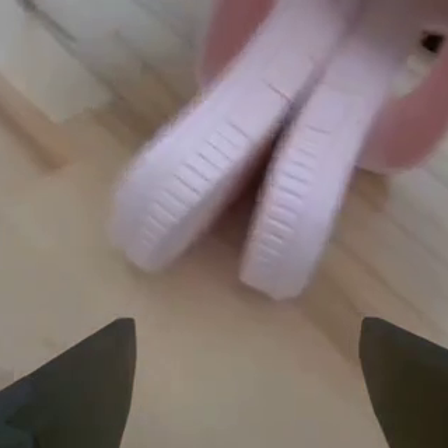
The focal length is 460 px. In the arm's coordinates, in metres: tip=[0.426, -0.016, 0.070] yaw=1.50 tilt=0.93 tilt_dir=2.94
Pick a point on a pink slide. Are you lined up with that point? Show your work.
Pink slide: at (304, 56)
Where the gripper would land if lowered vertically: (199, 413)
Gap right in the image ≈ 0.023 m
Gap up in the image ≈ 0.110 m
Image right, in the arm's axes = (cos(yaw), sin(yaw)) = (cos(1.50), sin(1.50)) = (0.071, 0.997)
Image up, in the arm's axes = (-sin(yaw), cos(yaw)) = (-0.997, 0.071)
Move = gap right × image right + gap up × image up = 0.023 × (0.071, 0.997) + 0.110 × (-0.997, 0.071) = (-0.108, 0.031) m
Goal = tip + move = (0.426, -0.016) + (-0.108, 0.031) = (0.318, 0.015) m
Length of the move = √((-0.108)² + 0.031²) = 0.112 m
Lined up (within 0.02 m)? 0.112 ≥ 0.02, so no
